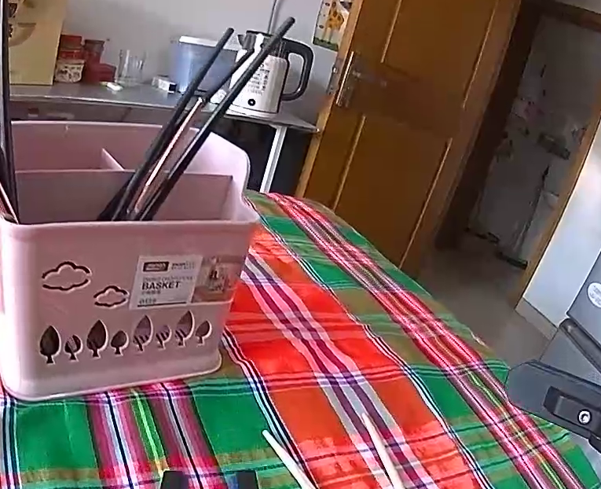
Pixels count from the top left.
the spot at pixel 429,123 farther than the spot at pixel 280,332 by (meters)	1.34
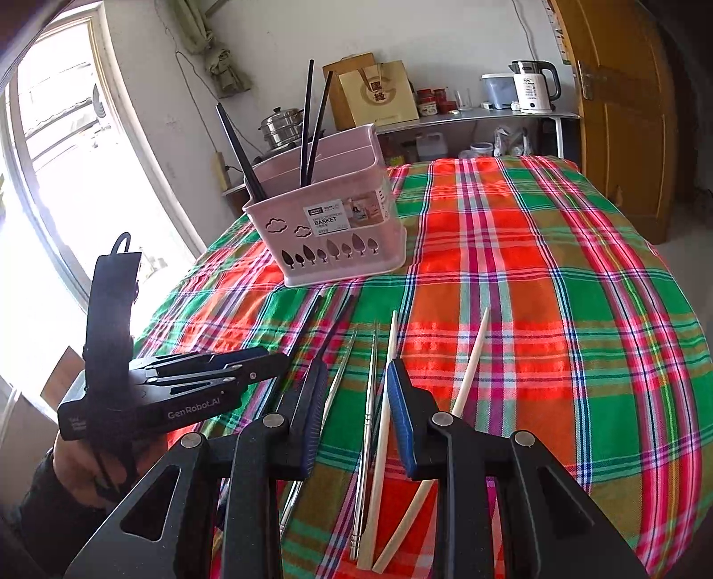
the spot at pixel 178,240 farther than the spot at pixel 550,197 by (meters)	0.99
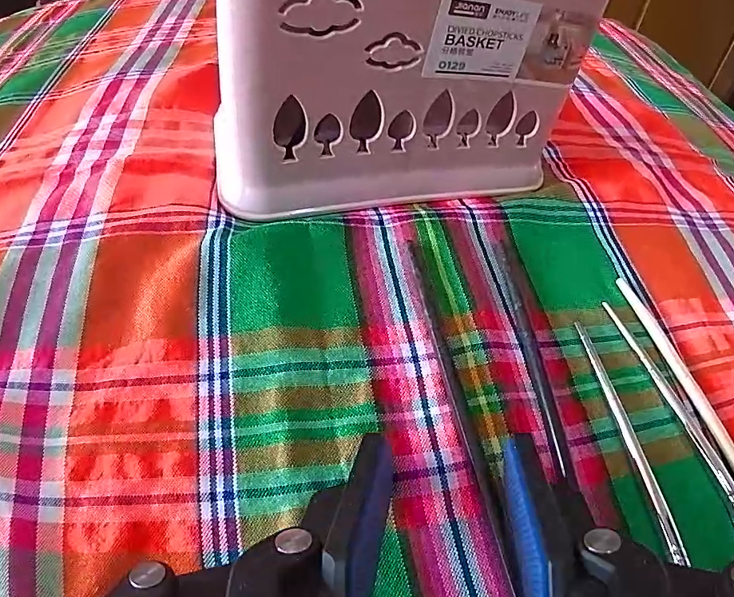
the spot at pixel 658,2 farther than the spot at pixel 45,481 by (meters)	0.92
